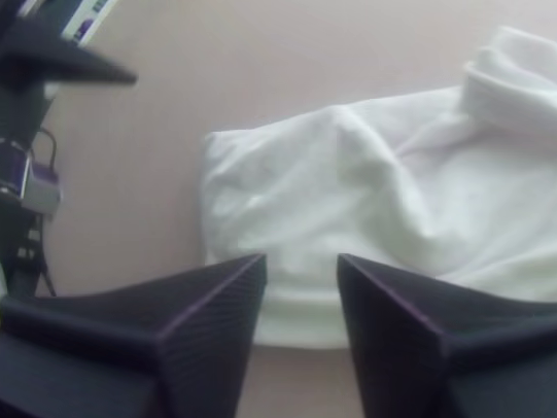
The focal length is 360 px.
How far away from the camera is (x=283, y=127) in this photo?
227mm

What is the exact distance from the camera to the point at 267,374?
0.248m

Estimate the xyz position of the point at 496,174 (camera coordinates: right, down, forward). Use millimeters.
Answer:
(112, -15, 157)

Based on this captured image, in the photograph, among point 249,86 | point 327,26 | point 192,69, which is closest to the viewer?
point 327,26

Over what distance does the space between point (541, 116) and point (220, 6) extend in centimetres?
38.2

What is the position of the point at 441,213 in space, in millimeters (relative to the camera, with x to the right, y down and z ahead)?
(80, 4, 162)

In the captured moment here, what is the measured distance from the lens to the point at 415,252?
16.1 cm

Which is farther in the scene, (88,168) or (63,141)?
(63,141)

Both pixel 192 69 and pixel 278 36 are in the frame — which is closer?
pixel 278 36

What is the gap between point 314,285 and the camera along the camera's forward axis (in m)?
0.194

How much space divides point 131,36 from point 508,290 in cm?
60.4

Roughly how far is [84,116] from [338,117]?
1.627 ft

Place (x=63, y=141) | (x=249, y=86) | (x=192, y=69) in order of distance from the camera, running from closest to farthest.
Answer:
(x=249, y=86) → (x=192, y=69) → (x=63, y=141)

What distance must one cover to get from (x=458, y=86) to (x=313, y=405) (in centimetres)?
24.1

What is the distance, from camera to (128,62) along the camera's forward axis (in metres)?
0.480

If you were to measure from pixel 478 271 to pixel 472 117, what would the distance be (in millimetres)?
84

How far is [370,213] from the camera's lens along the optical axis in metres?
0.183

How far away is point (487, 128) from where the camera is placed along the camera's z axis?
16.4cm

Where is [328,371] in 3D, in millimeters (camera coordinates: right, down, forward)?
(32, 112, 224)

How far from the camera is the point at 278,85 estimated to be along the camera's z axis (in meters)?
0.301

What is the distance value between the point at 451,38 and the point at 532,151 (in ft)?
0.414

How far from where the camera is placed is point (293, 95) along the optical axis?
0.949 ft

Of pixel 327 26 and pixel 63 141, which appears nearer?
pixel 327 26
